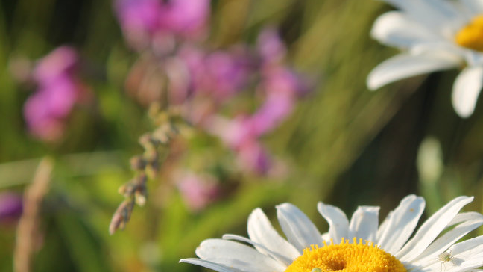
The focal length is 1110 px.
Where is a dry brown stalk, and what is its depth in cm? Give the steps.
Position in the image: (146, 164)
Opposite edges: (111, 235), (172, 110)
Span in the image = sqrt((172 - 111)^2 + (235 - 110)^2) = 139 px
Physical span: about 1.9 cm
Depth = focal length * physical span / span in the image = 1110 * 1.9 / 139 = 15.2 cm
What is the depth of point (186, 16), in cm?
26.3
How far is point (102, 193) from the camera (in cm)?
26.3
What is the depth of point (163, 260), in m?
0.236
